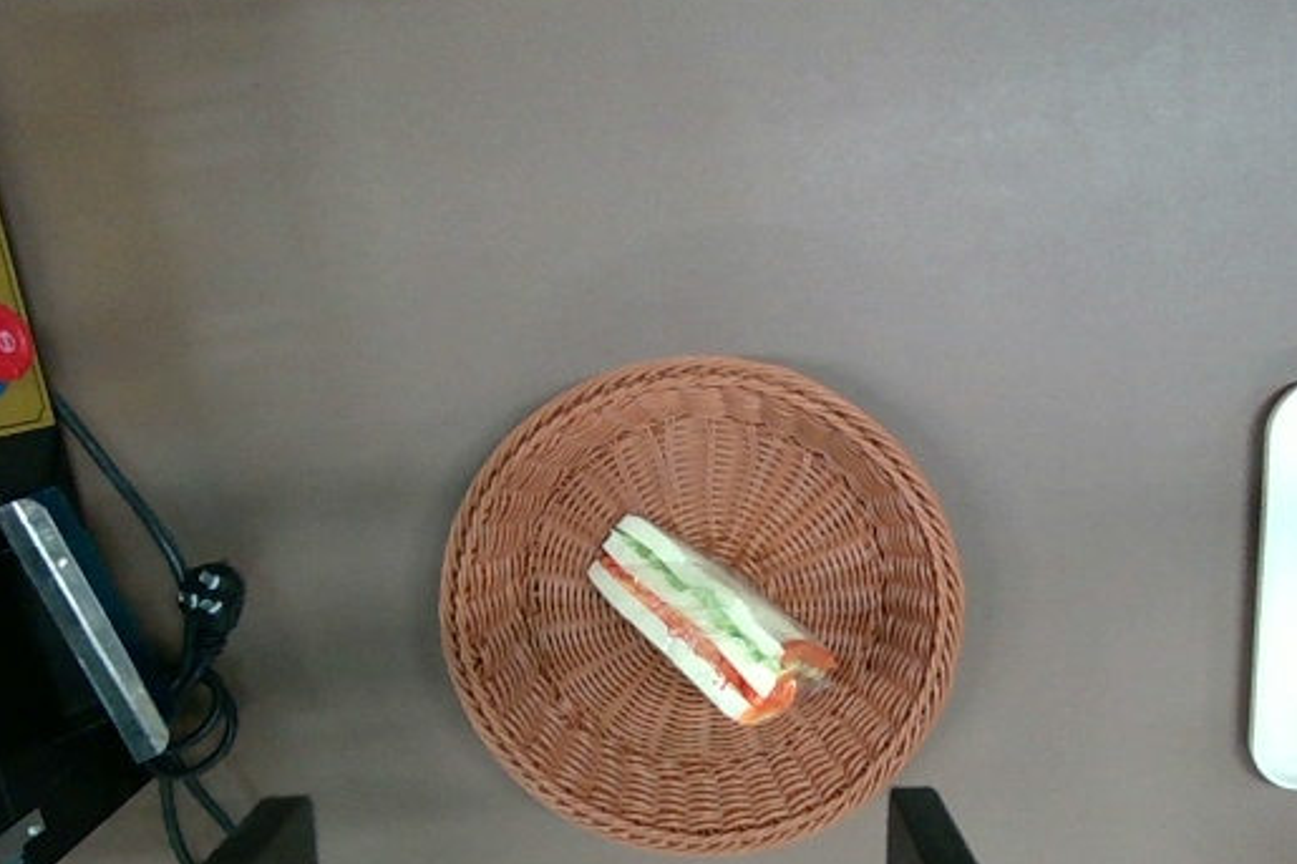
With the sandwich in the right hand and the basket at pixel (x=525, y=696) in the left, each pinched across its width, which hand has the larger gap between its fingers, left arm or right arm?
Left arm.
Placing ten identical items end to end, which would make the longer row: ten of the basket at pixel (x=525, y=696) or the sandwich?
The basket.
